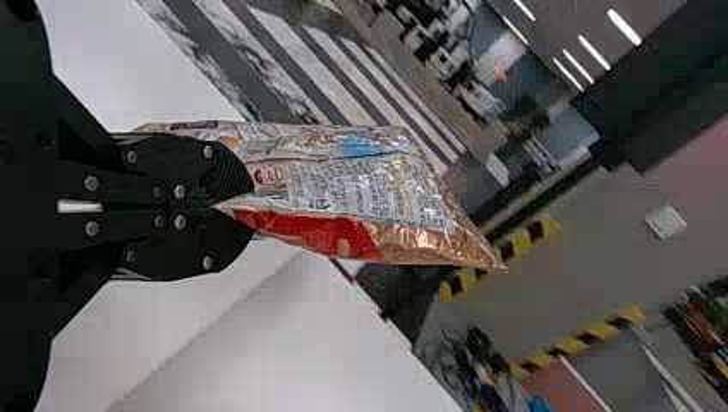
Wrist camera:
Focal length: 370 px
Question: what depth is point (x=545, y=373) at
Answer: The distance from the camera to point (x=545, y=373) is 224.4 centimeters.

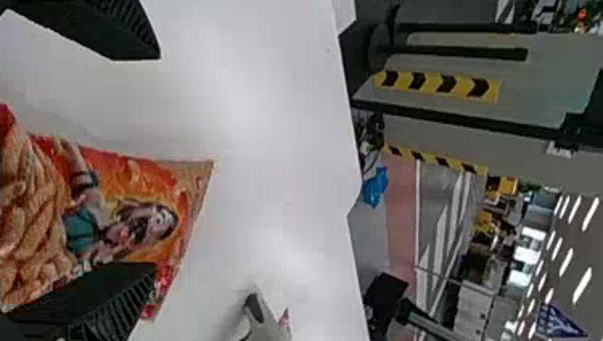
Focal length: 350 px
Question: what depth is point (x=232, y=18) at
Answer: The distance from the camera to point (x=232, y=18) is 37.9 centimeters.

